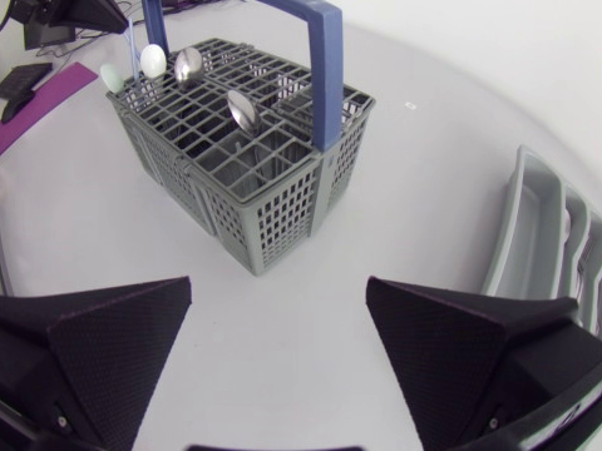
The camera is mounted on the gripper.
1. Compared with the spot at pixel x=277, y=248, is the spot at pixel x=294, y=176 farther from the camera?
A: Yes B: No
B: No
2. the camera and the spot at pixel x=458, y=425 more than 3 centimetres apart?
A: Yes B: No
A: Yes
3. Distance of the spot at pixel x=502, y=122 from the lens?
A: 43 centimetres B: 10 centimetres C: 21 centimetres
A: 43 centimetres
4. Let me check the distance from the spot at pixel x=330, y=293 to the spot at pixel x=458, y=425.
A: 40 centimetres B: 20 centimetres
B: 20 centimetres
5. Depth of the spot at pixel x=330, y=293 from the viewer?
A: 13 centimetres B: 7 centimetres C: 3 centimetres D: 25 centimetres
D: 25 centimetres
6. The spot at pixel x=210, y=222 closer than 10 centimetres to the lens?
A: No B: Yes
A: No
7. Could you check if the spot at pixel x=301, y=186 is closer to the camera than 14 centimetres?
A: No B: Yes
A: No
